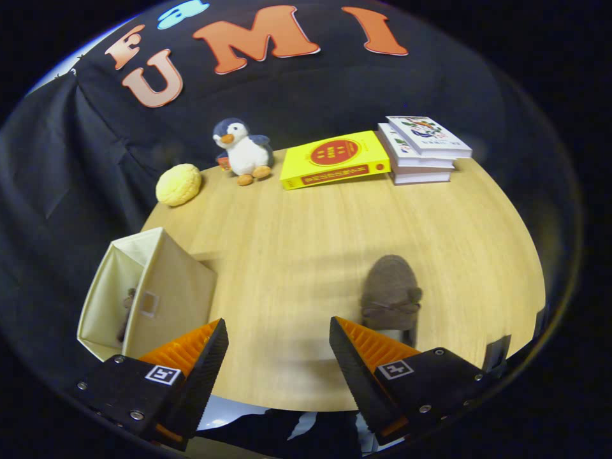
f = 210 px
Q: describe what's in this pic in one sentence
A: A two-fingered gripper with orange pads is over a light wood table holding a brown shoe, a cream fabric bin, a plush penguin, a yellow ball-like item and some books, with a dark cloth and large letters behind.
Q: Work out how far the brown shoe at pixel column 391, row 293 is from the camera's viewpoint.
A: 9.0 inches.
Q: For the point at column 282, row 318 and the storage box at pixel column 150, row 296, whose distance to the camera is larger?
A: The point at column 282, row 318.
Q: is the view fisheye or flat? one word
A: Fisheye
Q: Is distance camera to the point at column 106, row 173 smaller than 56 inches? Answer yes or no.
A: Yes.
